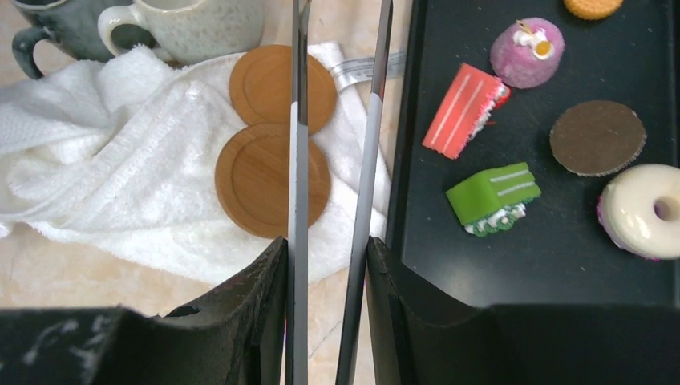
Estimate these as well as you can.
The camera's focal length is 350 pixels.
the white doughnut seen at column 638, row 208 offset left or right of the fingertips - 0.218 m to the right
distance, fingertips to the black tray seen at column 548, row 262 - 0.213 m
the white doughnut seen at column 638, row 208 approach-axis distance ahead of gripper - 0.070 m
